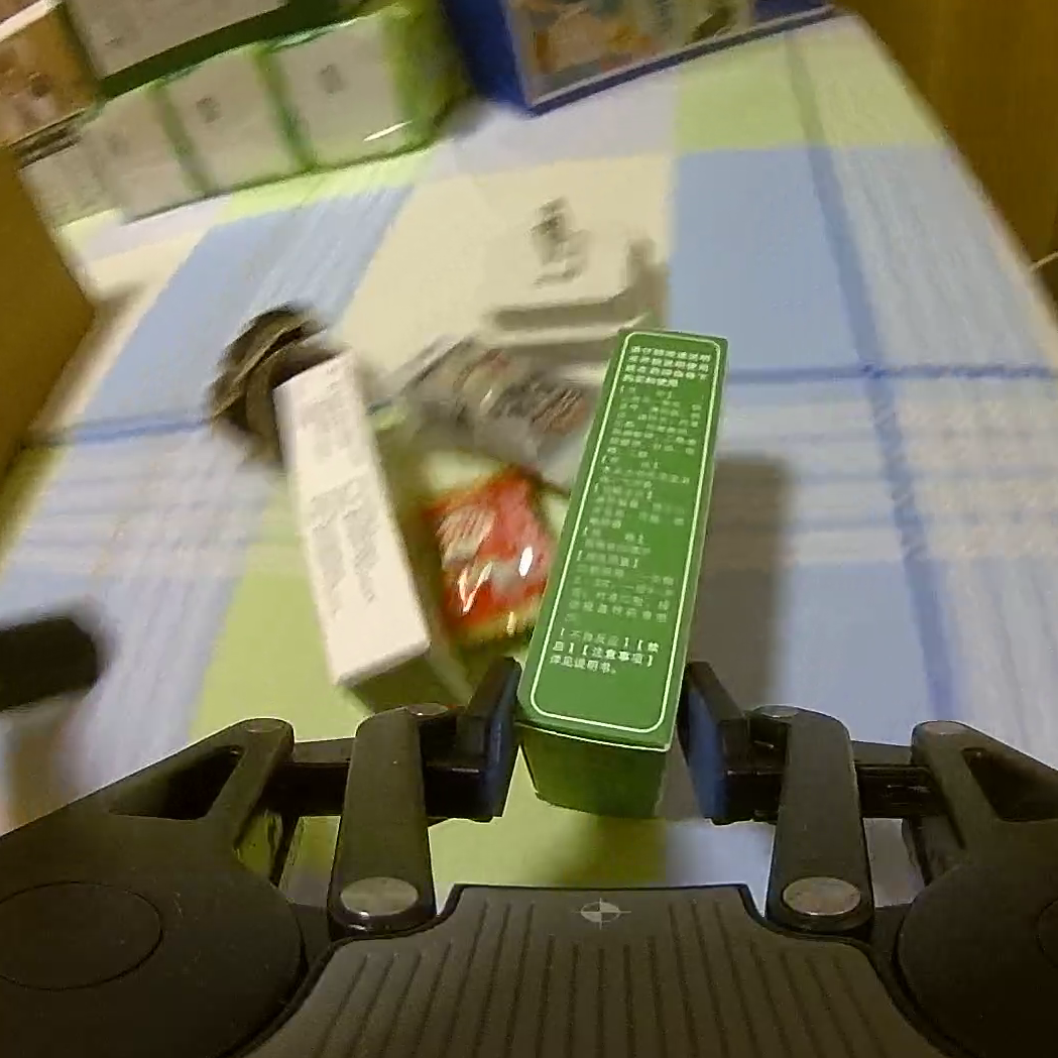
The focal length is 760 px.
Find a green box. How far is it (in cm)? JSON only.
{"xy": [598, 694], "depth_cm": 11.7}
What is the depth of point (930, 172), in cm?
33.6
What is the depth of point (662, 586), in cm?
12.8
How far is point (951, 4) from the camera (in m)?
0.503
